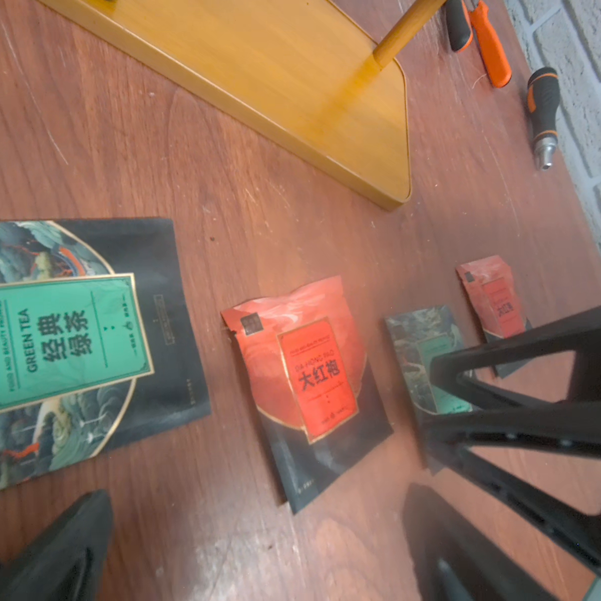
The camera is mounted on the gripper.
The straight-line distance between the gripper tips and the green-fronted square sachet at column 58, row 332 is 3.3 in.
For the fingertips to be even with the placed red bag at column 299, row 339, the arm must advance 3.3 in.
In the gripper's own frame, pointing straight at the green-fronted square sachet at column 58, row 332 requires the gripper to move up.
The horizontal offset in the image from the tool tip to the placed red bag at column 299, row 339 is 0.8 in right.
